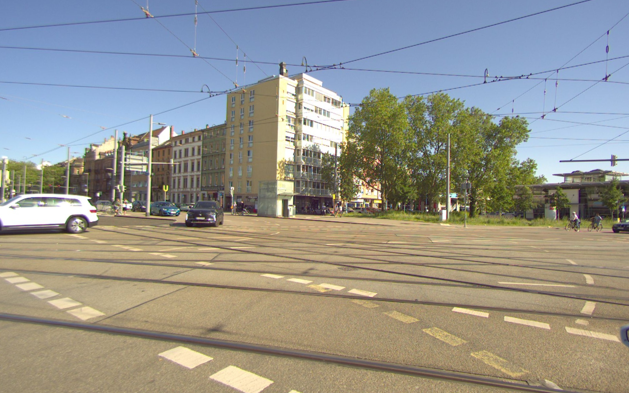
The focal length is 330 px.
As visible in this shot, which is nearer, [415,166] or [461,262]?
[461,262]

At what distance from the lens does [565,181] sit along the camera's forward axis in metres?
66.0

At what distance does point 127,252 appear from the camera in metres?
8.84

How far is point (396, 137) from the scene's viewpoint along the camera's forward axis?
4639 centimetres

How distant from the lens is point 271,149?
186 feet

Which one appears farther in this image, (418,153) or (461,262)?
(418,153)

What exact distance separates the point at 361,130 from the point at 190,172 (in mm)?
42156

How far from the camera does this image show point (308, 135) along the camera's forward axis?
2369 inches

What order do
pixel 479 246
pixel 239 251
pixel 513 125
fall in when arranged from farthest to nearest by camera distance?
pixel 513 125
pixel 479 246
pixel 239 251

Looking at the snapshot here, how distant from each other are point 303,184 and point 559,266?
169 feet

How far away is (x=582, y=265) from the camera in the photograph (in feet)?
28.3

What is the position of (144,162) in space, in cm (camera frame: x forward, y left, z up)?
(3694, 1901, 363)

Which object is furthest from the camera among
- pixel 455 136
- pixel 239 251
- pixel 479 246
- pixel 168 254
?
pixel 455 136

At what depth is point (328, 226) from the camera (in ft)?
68.9

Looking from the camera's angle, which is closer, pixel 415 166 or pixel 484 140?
pixel 415 166

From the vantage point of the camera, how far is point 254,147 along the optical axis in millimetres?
59590

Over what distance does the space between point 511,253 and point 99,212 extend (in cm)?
1693

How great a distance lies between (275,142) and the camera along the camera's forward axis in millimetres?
55916

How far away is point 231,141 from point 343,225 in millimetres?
48288

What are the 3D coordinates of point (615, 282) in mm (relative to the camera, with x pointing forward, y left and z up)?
(6611, -6148, -1687)

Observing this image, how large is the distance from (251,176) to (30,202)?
46961mm

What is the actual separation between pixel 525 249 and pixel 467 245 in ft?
6.22

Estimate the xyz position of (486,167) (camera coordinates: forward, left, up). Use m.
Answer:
(55.61, -29.36, 4.69)
